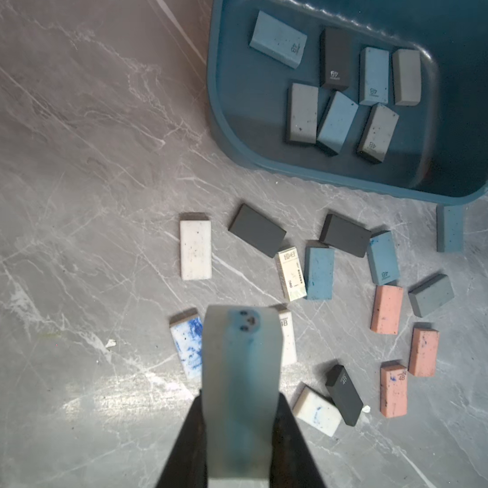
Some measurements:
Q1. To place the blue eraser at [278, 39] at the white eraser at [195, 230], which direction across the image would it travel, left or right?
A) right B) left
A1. B

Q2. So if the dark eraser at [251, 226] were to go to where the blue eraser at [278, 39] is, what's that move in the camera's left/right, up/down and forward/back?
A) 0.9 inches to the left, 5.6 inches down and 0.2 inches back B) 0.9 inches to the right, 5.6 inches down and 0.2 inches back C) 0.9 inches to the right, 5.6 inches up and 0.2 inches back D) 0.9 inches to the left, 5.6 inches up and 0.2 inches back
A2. C

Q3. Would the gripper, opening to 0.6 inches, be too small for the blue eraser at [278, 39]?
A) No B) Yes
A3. B

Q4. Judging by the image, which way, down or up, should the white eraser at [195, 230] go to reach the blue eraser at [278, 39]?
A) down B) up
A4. B

